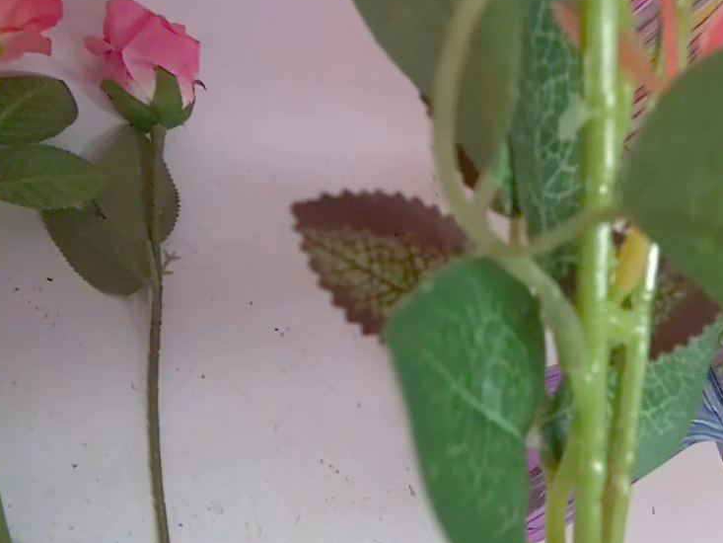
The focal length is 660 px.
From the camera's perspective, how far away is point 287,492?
0.40 m

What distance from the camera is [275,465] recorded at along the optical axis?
405mm

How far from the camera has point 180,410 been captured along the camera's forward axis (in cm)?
39.3

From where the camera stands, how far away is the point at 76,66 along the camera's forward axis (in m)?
0.45

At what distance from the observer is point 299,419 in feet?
1.40

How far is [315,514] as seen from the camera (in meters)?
0.41

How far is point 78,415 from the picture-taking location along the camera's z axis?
369 mm

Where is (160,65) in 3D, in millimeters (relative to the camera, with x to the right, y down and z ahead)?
(-104, -108, 431)

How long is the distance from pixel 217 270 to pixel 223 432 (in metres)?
0.09

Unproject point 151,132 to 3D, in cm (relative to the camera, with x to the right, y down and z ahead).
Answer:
(-11.1, -7.4, 44.0)

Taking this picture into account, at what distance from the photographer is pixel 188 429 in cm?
39.2

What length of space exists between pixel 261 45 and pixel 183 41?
10.8 cm

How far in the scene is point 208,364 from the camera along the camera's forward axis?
0.41 metres

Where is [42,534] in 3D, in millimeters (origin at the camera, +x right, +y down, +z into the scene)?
(-128, 106, 343)

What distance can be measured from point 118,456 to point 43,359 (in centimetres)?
5.4
